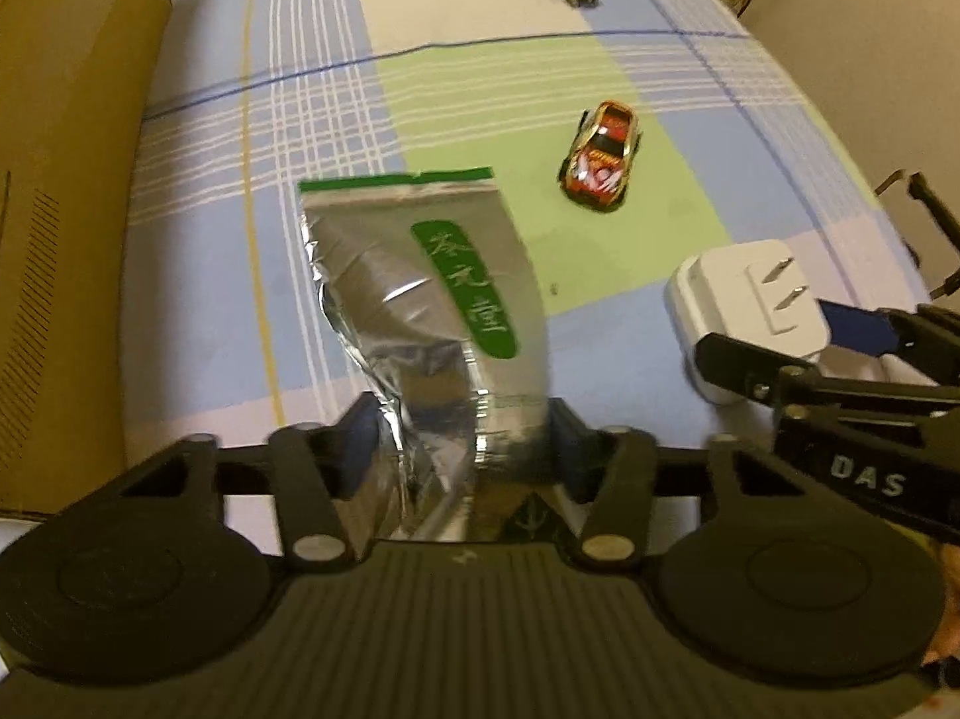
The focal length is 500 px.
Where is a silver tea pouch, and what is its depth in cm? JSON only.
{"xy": [420, 264], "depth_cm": 15.5}
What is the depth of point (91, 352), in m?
0.148
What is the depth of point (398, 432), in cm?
13.7
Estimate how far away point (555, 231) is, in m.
0.218
